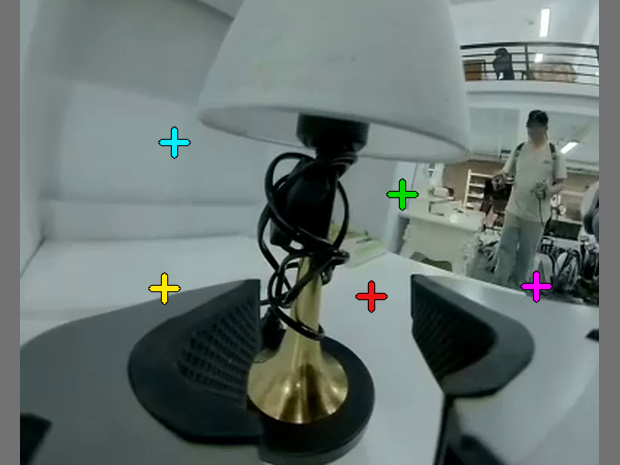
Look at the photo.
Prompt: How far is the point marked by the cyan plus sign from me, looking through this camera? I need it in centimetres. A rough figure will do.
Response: 38 cm

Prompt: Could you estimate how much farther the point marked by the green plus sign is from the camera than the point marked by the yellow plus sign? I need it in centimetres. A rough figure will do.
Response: 91 cm

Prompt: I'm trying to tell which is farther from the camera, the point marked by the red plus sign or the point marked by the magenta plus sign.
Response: The point marked by the magenta plus sign

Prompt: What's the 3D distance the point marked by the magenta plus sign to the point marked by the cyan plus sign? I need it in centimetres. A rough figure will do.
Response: 271 cm

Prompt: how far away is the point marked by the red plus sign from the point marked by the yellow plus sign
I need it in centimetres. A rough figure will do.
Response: 29 cm

